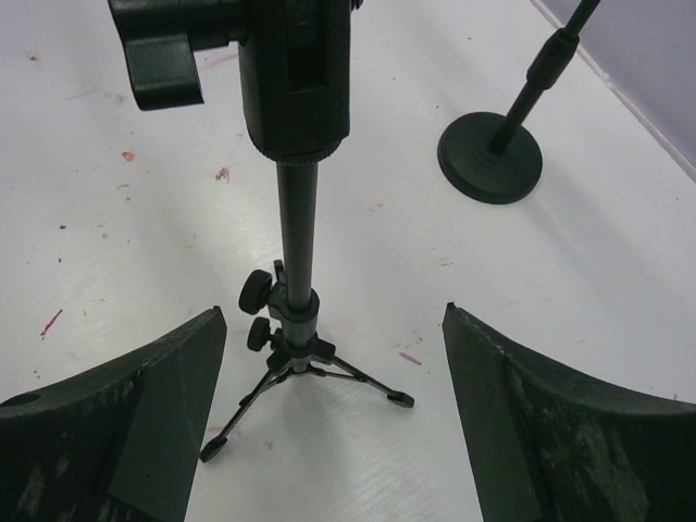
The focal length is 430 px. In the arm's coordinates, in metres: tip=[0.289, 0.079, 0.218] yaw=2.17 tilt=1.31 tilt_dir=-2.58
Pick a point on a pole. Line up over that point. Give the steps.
Pole: at (296, 218)
Spot straight below the gripper: (311, 399)
Gap right in the picture ≈ -0.014 m
Gap up in the picture ≈ 0.022 m
Picture right, in the arm's axes = (cos(yaw), sin(yaw)) = (cos(2.17), sin(2.17)) = (-0.564, 0.826)
Picture up, in the arm's axes = (-sin(yaw), cos(yaw)) = (-0.826, -0.564)
Move = gap right × picture right + gap up × picture up = -0.014 × (-0.564, 0.826) + 0.022 × (-0.826, -0.564) = (-0.010, -0.024) m
Goal = tip + move = (0.289, 0.079) + (-0.010, -0.024) = (0.279, 0.055) m
Length of the move = √((-0.010)² + (-0.024)²) = 0.026 m
Lined up already (within 0.02 m)? 0.026 ≥ 0.02, so no
